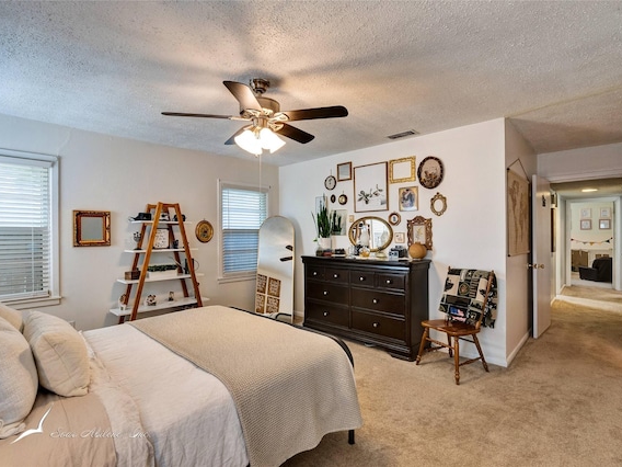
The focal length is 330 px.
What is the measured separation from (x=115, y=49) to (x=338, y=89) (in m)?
1.43

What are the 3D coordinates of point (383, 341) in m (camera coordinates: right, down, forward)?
(0.78, 1.15, 3.49)

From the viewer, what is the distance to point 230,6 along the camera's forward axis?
1.57 metres

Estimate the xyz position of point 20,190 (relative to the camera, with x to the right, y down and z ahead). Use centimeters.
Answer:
(-269, -40, 314)

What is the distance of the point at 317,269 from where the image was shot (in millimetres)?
4222

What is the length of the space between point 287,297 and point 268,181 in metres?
1.81

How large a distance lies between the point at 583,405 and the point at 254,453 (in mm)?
2485

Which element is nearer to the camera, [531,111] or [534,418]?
[534,418]

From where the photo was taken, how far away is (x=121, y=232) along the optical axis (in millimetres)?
3717

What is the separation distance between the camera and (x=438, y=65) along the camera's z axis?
2087 millimetres

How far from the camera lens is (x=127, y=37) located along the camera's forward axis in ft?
5.98

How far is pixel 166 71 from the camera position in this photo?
86.5 inches

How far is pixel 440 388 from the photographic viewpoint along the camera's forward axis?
2.70 m

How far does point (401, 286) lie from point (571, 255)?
7934mm

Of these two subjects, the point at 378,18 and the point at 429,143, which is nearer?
the point at 378,18

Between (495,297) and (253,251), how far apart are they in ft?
10.6

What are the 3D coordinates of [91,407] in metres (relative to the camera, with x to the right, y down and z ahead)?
(-0.83, 0.66, 1.27)

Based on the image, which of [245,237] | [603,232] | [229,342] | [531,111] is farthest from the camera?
[603,232]

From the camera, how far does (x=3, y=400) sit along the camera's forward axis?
1142mm

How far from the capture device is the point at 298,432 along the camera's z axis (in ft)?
5.30

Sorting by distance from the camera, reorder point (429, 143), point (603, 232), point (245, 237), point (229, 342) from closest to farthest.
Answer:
point (229, 342) → point (429, 143) → point (245, 237) → point (603, 232)

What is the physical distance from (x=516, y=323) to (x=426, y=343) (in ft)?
3.16

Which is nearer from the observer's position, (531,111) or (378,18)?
(378,18)
